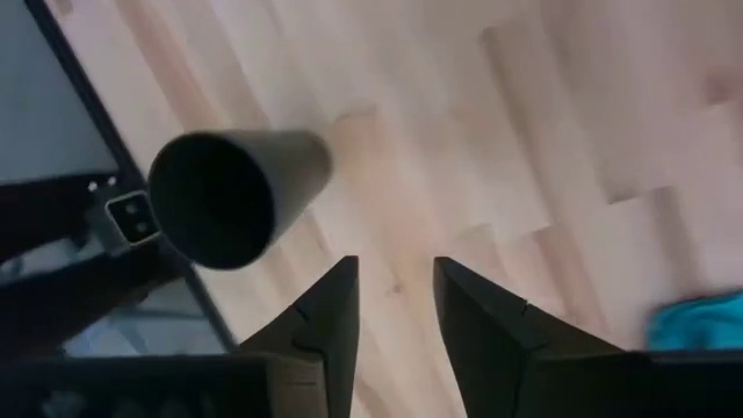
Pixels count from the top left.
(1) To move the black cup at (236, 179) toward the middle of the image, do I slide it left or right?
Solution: Right.
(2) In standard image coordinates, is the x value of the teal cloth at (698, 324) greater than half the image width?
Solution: Yes.
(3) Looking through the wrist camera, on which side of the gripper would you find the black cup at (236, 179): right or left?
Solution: Left.
